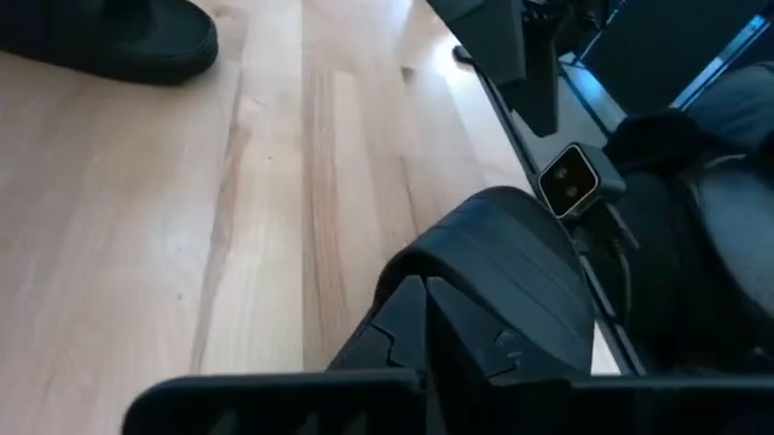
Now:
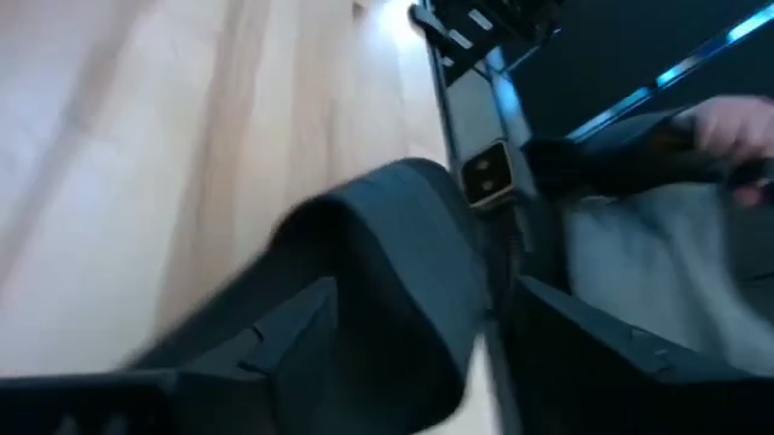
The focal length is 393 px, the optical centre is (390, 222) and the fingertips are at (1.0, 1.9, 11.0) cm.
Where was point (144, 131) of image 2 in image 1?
[264, 233]
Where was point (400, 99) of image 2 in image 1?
[466, 138]
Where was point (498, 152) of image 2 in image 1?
[574, 156]
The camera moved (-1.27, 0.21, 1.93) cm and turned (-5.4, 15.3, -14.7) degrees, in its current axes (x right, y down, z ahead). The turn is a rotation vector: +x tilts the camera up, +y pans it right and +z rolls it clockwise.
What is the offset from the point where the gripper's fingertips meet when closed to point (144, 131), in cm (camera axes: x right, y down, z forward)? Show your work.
Same point in image 1: (264, 233)
Lens distortion: small, but the shift is too small to rely on once the turn is undone
Estimated depth ~ 16.7 cm
Right of the camera ~ -10.6 cm
Down from the camera ~ -3.9 cm
Offset = (right, down, depth) - fingertips = (-10.6, -3.9, 16.7) - (1.0, 1.9, 11.0) = (-11.6, -5.8, 5.7) cm
Would closing now pinch that exact spot? no
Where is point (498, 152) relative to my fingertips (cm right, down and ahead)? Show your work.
Same point in image 1: (574, 156)
Lens distortion: small
With the camera's turn undone = (574, 156) rotated by (5.4, -15.3, 14.7) degrees = (475, 158)
Parallax in x = 475 - 498 = -23 px
Pixels from centre = 475 - 390 = 85 px
Depth = (focal length * move right - pixels from centre * move ahead) / parallax = (393 * (-1.27) - 85 * 1.93) / (-23) = (-499.11 - 164.05) / (-23) = -663.16 / (-23) = 28.8 cm
Right of the camera = (x - centre x) * depth / focal length = (498 - 390) * 28.8 / 393 = 7.9 cm
Down from the camera = (y - centre y) * depth / focal length = (152 - 222) * 28.8 / 393 = -5.1 cm
Offset = (right, down, depth) - fingertips = (7.9, -5.1, 28.8) - (1.0, 1.9, 11.0) = (6.9, -7.0, 17.8) cm
Would closing now pinch that exact spot? no
